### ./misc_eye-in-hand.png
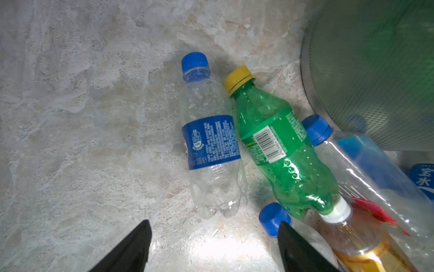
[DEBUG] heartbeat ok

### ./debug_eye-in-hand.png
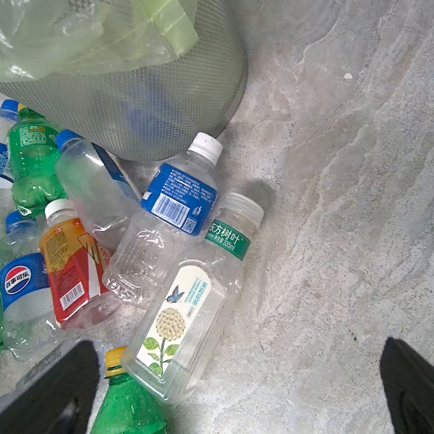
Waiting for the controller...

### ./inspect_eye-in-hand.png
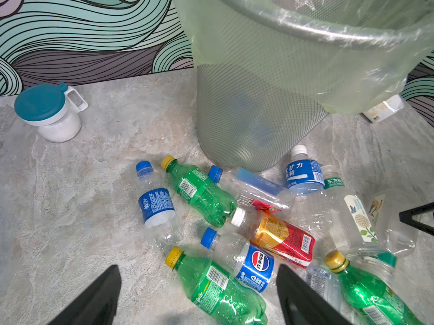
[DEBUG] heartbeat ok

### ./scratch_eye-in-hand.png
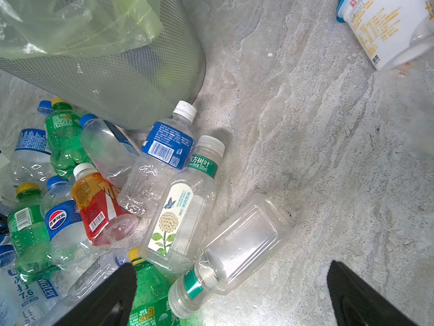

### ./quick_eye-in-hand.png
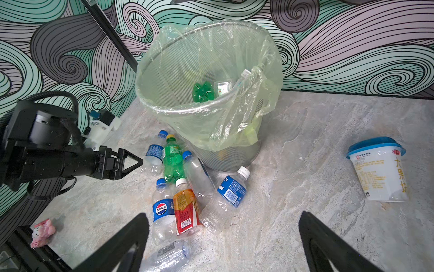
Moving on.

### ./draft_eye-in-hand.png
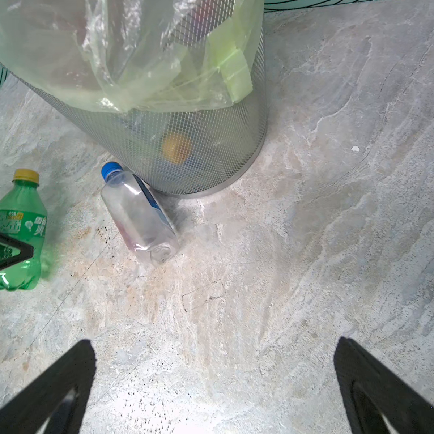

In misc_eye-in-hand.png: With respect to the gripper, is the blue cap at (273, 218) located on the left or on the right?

right

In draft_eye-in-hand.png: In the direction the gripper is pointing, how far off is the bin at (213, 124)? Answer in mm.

around 175 millimetres

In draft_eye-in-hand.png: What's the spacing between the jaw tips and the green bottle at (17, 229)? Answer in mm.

around 338 millimetres

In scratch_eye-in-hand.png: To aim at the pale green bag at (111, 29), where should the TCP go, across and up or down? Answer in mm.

left 110 millimetres; up 105 millimetres

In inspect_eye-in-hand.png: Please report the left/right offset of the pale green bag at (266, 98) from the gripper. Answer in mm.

right 83 millimetres

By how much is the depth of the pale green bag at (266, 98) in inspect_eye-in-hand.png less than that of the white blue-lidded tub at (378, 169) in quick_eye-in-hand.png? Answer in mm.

95 millimetres

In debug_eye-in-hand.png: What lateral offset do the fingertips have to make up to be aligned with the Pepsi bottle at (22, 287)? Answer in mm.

left 210 millimetres

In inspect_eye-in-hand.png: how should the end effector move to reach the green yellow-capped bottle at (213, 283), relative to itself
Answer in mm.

right 22 millimetres; down 165 millimetres; forward 99 millimetres

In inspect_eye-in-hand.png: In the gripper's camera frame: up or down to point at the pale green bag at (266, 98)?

up

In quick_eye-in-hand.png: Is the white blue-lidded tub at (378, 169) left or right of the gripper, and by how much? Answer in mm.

right 319 millimetres

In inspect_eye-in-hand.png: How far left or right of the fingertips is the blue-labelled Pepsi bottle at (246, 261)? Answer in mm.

right 76 millimetres

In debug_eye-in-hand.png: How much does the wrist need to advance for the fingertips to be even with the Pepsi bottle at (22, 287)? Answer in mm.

around 166 millimetres

